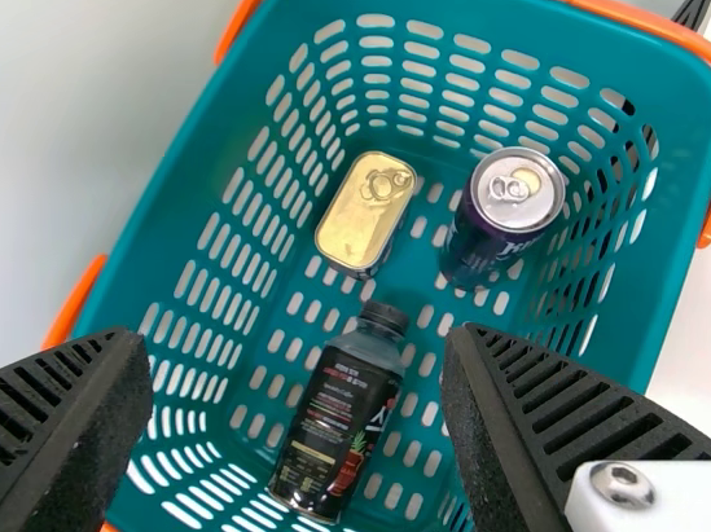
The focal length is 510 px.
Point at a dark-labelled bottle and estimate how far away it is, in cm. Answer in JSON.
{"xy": [337, 423], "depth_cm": 35.9}
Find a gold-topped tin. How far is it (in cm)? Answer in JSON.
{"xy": [367, 214], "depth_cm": 41.2}
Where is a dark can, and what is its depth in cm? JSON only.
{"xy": [503, 219], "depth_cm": 29.7}
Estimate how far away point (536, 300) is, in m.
0.392
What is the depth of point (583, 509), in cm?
6.5
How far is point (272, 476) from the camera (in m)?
0.370
